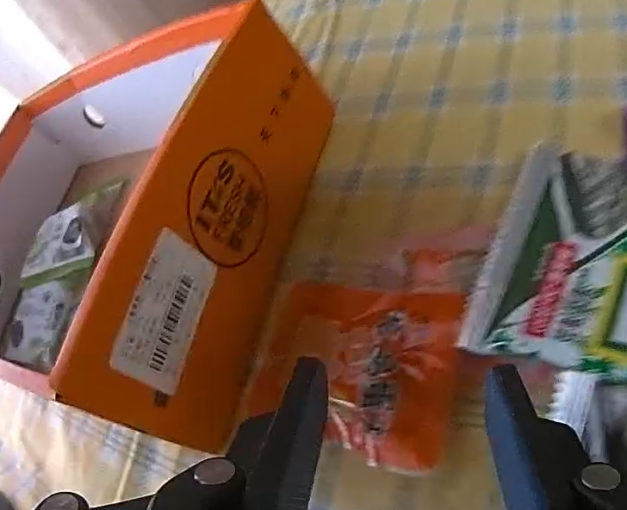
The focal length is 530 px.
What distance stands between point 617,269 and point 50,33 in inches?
18.21

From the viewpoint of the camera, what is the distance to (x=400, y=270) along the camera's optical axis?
0.194m

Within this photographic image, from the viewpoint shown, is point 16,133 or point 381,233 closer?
point 381,233

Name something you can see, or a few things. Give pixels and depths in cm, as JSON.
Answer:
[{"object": "orange box", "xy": [208, 250], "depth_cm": 18.7}, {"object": "orange snack packet", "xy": [374, 353], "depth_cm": 16.8}]

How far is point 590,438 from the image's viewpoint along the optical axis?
4.74 inches

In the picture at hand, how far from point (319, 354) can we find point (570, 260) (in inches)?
3.52

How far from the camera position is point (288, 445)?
0.091 meters

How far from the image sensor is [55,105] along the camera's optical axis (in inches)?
13.21

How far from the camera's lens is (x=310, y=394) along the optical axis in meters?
0.106

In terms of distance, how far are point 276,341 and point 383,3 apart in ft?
0.696

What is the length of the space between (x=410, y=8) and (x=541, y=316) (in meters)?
0.211

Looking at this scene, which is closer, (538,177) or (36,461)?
(538,177)

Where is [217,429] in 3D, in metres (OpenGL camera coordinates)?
(-0.038, -0.065, -0.190)

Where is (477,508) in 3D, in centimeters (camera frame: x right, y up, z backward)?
(4.6, -7.7, -14.1)

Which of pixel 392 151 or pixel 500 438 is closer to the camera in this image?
pixel 500 438

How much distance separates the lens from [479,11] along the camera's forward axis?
25.1 cm

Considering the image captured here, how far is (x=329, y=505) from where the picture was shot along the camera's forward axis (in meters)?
0.165

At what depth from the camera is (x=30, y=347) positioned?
0.922ft
